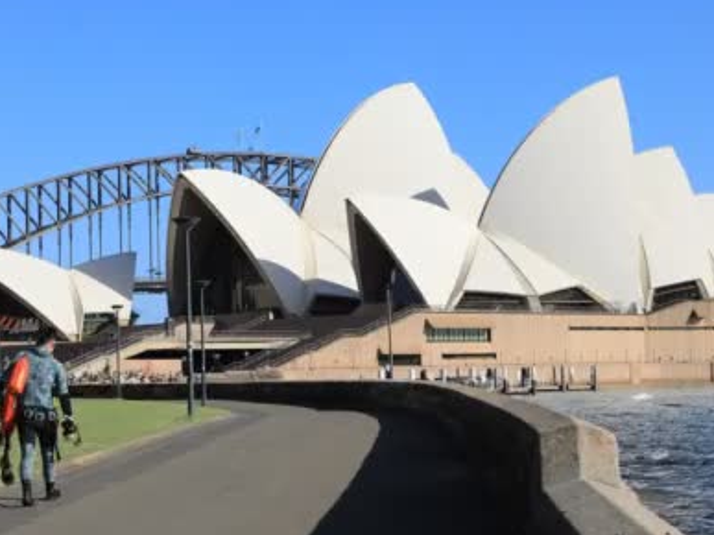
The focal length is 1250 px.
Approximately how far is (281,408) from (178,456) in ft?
63.3

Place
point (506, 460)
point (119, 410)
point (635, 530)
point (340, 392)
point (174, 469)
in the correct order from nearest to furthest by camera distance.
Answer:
point (635, 530) → point (506, 460) → point (174, 469) → point (119, 410) → point (340, 392)

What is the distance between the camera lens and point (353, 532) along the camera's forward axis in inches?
398

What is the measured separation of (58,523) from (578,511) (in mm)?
5607

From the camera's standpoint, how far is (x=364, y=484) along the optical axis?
14112 millimetres

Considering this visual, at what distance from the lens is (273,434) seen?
2397cm

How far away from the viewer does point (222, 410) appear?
3551 centimetres

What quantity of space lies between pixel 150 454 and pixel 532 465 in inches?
412

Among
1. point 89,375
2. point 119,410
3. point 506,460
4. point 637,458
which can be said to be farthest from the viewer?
point 89,375

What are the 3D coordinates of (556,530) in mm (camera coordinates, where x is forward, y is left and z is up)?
(7319, -1165, -1538)

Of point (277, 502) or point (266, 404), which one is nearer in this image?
point (277, 502)

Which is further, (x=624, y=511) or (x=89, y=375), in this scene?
(x=89, y=375)

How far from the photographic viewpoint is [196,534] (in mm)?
10159

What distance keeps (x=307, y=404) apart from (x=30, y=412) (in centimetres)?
2984

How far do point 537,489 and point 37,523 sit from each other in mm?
4627

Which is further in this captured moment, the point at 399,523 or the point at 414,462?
the point at 414,462

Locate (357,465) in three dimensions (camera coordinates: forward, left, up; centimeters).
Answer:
(1658, 0, -263)

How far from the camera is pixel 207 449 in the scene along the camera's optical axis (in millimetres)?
20014

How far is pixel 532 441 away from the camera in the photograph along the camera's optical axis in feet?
32.6

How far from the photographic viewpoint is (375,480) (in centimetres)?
1449

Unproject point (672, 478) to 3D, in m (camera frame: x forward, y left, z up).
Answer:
(23.83, -6.00, -4.02)

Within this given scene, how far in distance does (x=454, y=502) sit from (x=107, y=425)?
1540 centimetres

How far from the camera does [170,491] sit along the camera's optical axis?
44.5 feet
